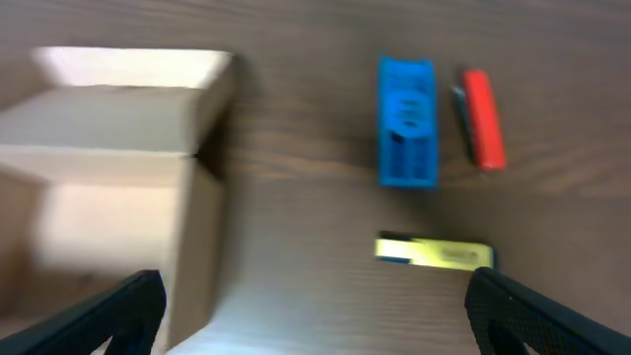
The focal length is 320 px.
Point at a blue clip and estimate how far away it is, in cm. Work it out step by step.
Pixel: (407, 120)
Edge pixels: (379, 123), (437, 123)
Span in the image = 437 - 379 = 58 px
Real span ≈ 5.8 cm
Distance = focal length × real span / span in the image = 320 × 5.8 / 58 = 32.0 cm
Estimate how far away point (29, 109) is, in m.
0.287
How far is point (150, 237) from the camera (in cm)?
31.9
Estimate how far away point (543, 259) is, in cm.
31.9
